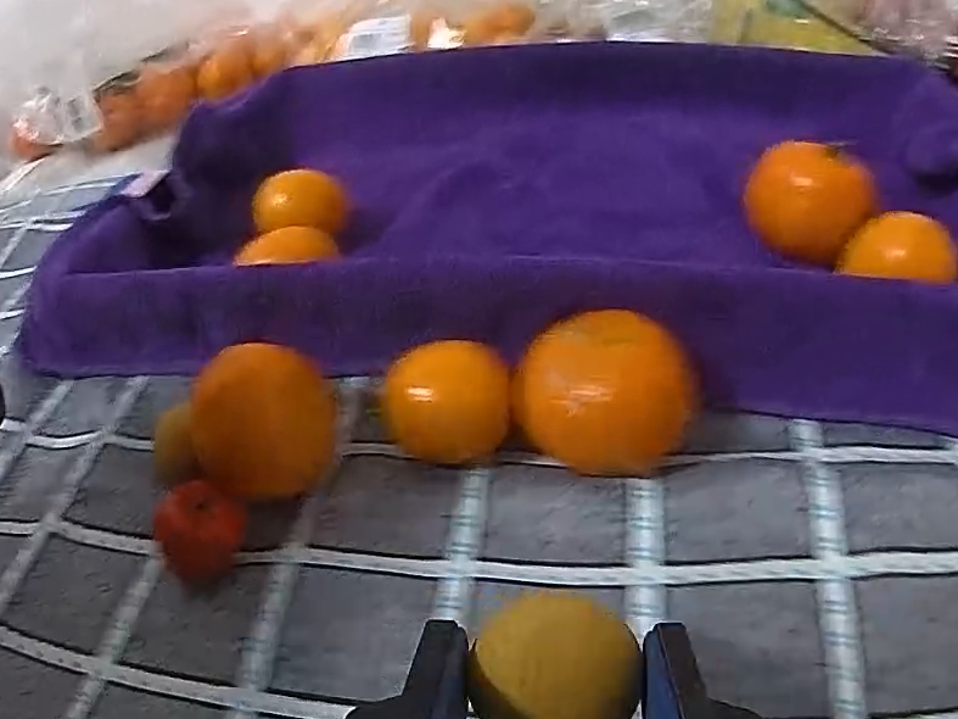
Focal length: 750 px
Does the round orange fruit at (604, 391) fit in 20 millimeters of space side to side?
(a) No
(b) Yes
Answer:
a
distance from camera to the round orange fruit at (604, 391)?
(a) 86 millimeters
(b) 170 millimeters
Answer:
b
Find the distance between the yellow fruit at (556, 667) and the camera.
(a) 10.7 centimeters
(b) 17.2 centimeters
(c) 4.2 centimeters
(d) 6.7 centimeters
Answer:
a
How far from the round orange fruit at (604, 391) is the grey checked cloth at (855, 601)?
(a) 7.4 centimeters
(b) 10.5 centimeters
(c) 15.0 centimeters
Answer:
a
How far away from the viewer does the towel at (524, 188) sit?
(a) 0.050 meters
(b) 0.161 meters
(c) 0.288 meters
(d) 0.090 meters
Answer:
c
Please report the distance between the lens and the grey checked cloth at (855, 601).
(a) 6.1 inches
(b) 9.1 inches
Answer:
a
